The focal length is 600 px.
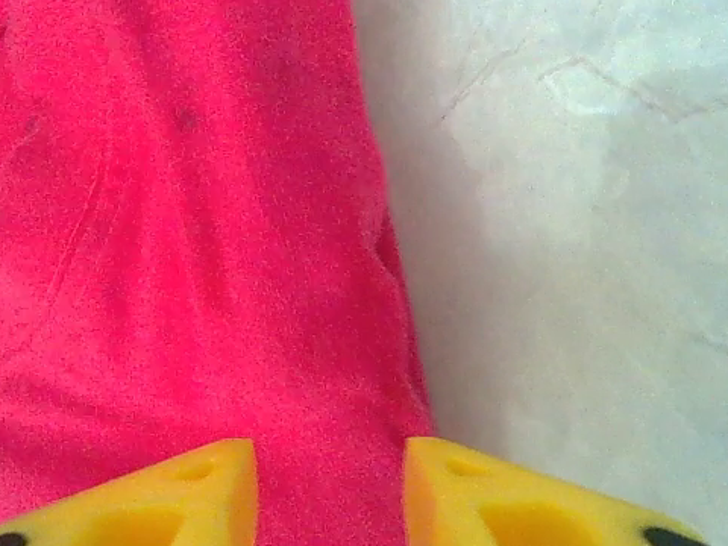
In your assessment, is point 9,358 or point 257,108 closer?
point 257,108

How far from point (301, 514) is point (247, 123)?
0.084m

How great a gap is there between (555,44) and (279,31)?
0.052 metres

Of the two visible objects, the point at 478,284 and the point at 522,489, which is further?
the point at 478,284

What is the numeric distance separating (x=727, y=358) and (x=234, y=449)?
80mm

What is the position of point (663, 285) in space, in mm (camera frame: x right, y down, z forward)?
(50, 2, 104)

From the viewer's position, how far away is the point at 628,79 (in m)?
0.100

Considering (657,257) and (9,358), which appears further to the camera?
(9,358)

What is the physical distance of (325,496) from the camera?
0.126 meters

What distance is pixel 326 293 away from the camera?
0.119 metres

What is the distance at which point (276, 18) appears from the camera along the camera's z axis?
0.114 metres

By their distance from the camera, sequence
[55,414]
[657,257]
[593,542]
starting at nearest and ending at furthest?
[593,542], [657,257], [55,414]

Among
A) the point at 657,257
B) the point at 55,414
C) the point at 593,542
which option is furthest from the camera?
the point at 55,414

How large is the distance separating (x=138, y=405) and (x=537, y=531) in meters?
0.103

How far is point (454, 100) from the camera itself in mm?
113

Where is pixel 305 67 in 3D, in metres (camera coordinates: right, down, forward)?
(-0.012, -0.041, 0.115)

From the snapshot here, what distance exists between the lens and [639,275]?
10.5 cm

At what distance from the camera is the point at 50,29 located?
0.456 ft

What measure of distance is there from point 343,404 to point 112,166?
0.259 feet

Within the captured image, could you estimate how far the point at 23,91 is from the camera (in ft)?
0.490

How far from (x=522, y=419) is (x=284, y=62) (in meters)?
0.084

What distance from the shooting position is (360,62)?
12.0cm

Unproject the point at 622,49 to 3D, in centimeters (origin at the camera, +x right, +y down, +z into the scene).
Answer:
(4.3, -3.7, 9.9)
